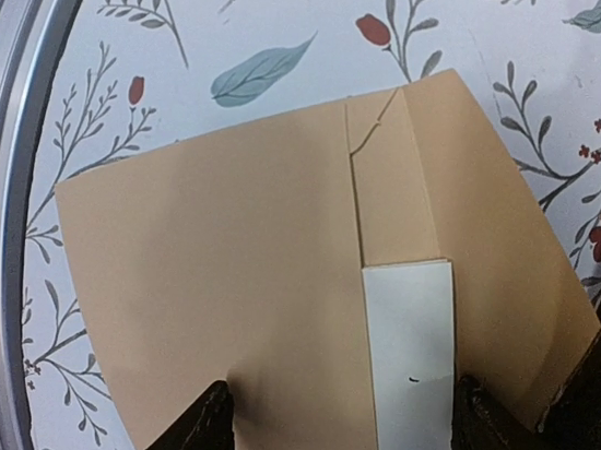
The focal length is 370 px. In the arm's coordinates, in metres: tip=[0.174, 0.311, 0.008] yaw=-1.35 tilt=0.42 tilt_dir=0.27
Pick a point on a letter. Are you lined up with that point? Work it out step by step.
Letter: pixel (407, 363)
Going straight down, the gripper lands at: (341, 398)
Error right in the picture ≈ 0.017 m
Error up in the picture ≈ 0.013 m
Picture right, in the arm's axes = (cos(yaw), sin(yaw)) = (cos(-1.35), sin(-1.35)) = (0.219, -0.976)
Picture up, in the arm's axes = (-sin(yaw), cos(yaw)) = (0.976, 0.219)
Move = error right × picture right + error up × picture up = 0.017 × (0.219, -0.976) + 0.013 × (0.976, 0.219) = (0.016, -0.014) m
New position = tip + move = (0.174, 0.311) + (0.016, -0.014) = (0.190, 0.297) m
Length of the move = √(0.016² + (-0.014)²) = 0.021 m
Lined up (within 0.02 m)? 0.021 ≥ 0.02, so no
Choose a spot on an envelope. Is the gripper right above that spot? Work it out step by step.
Envelope: pixel (226, 275)
Going straight down, the gripper lands at: (341, 398)
Error right in the picture ≈ -0.029 m
Error up in the picture ≈ 0.035 m
Picture right, in the arm's axes = (cos(yaw), sin(yaw)) = (cos(-1.35), sin(-1.35)) = (0.219, -0.976)
Picture up, in the arm's axes = (-sin(yaw), cos(yaw)) = (0.976, 0.219)
Move = error right × picture right + error up × picture up = -0.029 × (0.219, -0.976) + 0.035 × (0.976, 0.219) = (0.028, 0.036) m
New position = tip + move = (0.174, 0.311) + (0.028, 0.036) = (0.202, 0.347) m
Length of the move = √(0.028² + 0.036²) = 0.046 m
Lined up (within 0.02 m)? 0.046 ≥ 0.02, so no
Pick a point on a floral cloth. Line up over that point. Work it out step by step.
Floral cloth: pixel (259, 23)
Going straight down, the gripper lands at: (341, 398)
Error right in the picture ≈ -0.020 m
Error up in the picture ≈ 0.105 m
Picture right, in the arm's axes = (cos(yaw), sin(yaw)) = (cos(-1.35), sin(-1.35)) = (0.219, -0.976)
Picture up, in the arm's axes = (-sin(yaw), cos(yaw)) = (0.976, 0.219)
Move = error right × picture right + error up × picture up = -0.020 × (0.219, -0.976) + 0.105 × (0.976, 0.219) = (0.098, 0.043) m
New position = tip + move = (0.174, 0.311) + (0.098, 0.043) = (0.272, 0.354) m
Length of the move = √(0.098² + 0.043²) = 0.107 m
Lined up before moving (within 0.02 m)? 0.107 ≥ 0.02, so no
